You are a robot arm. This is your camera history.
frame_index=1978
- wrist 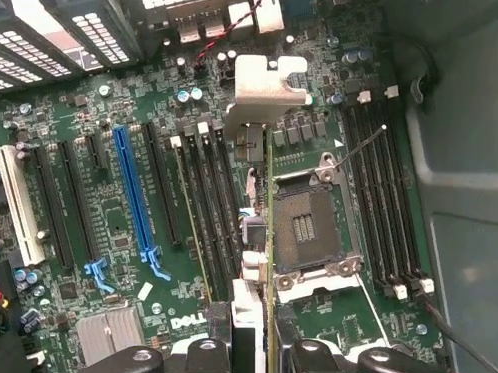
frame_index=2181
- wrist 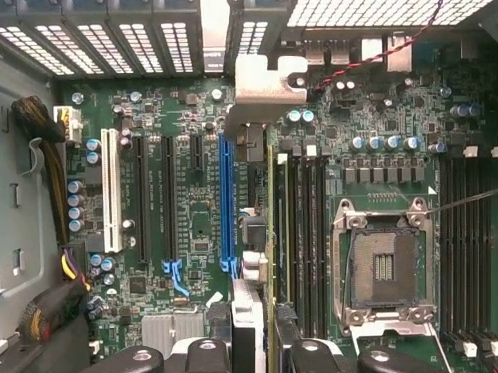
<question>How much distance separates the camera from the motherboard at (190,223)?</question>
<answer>About 0.285 meters.</answer>
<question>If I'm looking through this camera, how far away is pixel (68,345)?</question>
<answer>About 0.225 meters.</answer>
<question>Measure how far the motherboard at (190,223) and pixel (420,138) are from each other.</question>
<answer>About 0.182 meters.</answer>
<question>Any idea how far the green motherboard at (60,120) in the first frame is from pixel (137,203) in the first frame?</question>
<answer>About 0.083 meters.</answer>
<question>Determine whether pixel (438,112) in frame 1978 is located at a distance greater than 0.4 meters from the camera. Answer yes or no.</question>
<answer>No.</answer>
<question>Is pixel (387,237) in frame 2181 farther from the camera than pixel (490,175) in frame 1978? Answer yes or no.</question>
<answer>Yes.</answer>
